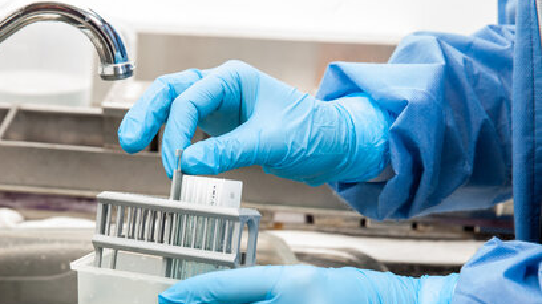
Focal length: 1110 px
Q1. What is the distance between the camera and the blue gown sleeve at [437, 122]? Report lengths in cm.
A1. 92.7 centimeters

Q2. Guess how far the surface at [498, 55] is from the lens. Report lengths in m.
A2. 0.974 meters

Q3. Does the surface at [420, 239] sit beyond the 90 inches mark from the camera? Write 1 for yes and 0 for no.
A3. 0

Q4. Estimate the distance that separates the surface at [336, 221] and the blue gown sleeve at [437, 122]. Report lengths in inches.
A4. 9.1 inches

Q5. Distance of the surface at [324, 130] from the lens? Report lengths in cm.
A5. 90.1 centimeters

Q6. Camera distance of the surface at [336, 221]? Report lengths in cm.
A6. 113.5 centimeters

